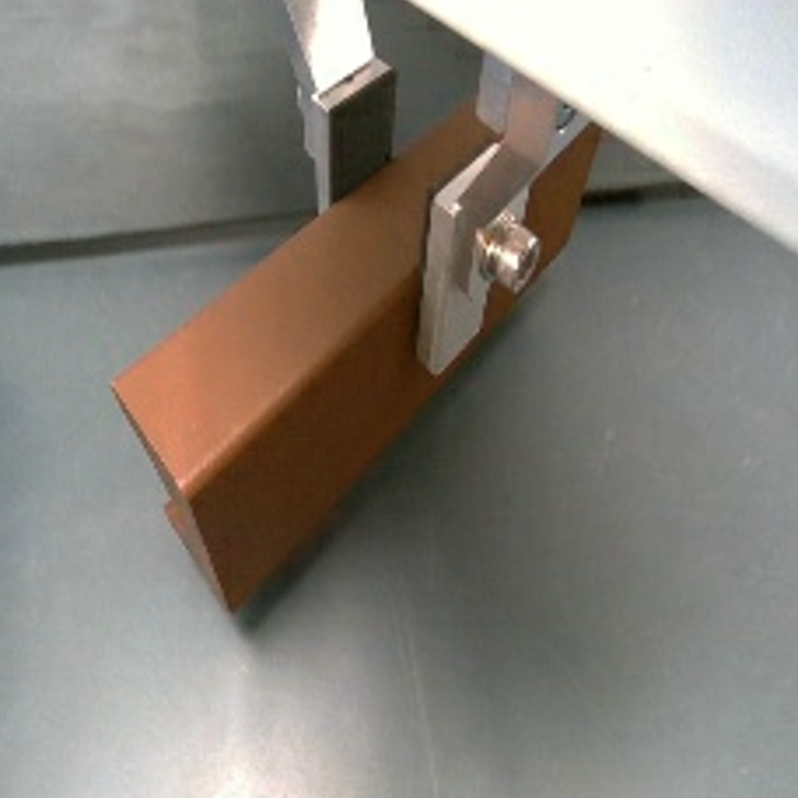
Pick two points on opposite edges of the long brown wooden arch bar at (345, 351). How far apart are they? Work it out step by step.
Real span ≈ 6.2 cm
Edges: (269, 256), (405, 425)
Span in pixels = √((405 − 269)² + (425 − 256)²) = 217 px
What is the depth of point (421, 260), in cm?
14.3
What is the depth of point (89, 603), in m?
0.155
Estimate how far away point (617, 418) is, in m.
0.186
